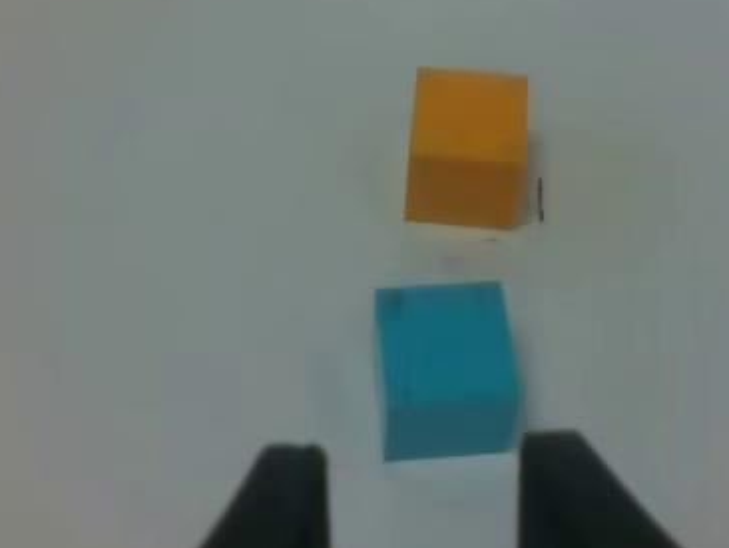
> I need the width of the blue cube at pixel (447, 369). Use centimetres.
4 centimetres
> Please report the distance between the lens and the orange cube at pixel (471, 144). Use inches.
16 inches
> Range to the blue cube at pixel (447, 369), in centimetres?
36 centimetres
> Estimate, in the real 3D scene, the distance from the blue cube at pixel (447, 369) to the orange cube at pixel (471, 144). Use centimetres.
8 centimetres
